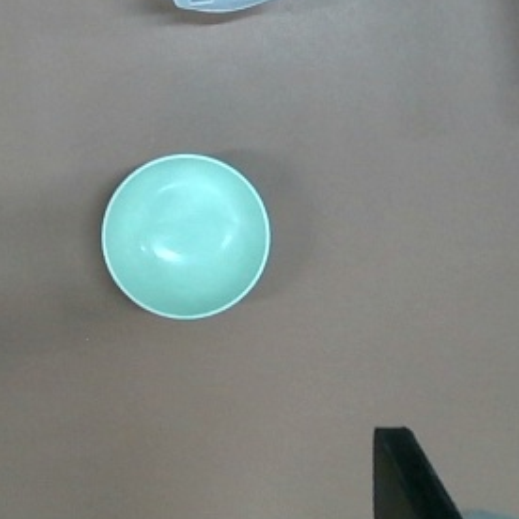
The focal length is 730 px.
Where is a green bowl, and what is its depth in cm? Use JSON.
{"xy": [185, 222], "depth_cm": 62.5}
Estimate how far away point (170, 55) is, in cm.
61.4
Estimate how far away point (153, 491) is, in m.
0.660
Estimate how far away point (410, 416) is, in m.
0.652
